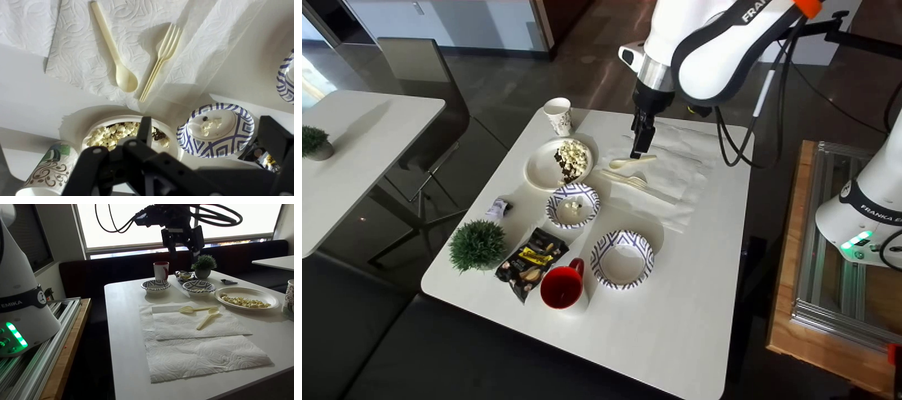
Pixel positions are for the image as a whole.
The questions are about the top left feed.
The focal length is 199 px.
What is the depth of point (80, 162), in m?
0.10
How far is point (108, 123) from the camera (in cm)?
38.6
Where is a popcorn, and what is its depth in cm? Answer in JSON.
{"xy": [120, 131], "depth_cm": 39.8}
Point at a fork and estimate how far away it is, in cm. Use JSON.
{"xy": [160, 60], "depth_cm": 31.8}
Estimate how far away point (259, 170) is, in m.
0.10
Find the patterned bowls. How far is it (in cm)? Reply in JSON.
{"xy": [221, 147], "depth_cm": 42.9}
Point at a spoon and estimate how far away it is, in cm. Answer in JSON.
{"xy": [114, 53], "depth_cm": 30.0}
